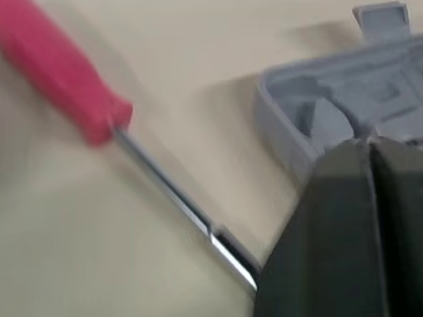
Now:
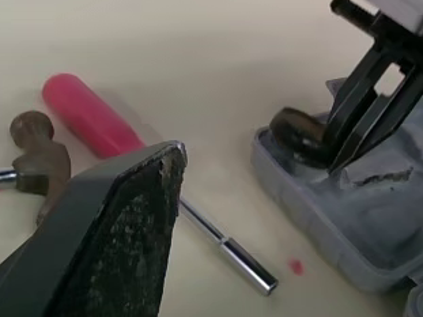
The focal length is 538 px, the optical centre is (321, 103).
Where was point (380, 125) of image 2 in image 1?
moved
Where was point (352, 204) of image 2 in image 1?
hidden
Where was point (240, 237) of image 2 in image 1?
[233, 223]
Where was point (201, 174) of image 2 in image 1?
[186, 130]
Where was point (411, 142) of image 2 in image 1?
out of view
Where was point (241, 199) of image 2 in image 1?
[238, 166]
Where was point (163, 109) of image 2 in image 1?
[139, 33]
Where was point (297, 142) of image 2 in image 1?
moved
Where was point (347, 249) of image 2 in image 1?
hidden
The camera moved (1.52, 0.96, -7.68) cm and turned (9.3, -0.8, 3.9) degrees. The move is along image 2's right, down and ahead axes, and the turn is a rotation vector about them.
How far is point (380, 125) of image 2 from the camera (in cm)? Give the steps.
Same point in image 1: it moved, so can't triangulate
Depth ≈ 27.2 cm
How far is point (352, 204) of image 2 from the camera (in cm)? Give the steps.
Same point in image 1: hidden, so can't triangulate
Depth ≈ 28.8 cm
